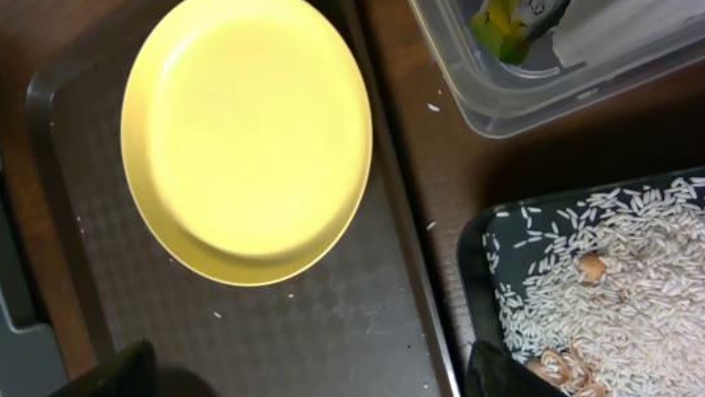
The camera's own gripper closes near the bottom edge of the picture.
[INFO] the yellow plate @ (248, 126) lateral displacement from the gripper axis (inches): 1.6 to the left
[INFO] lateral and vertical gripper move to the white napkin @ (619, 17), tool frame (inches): 4.7 to the right and 3.0 up
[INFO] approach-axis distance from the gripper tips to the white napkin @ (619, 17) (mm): 108
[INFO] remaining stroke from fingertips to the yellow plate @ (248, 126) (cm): 20.7
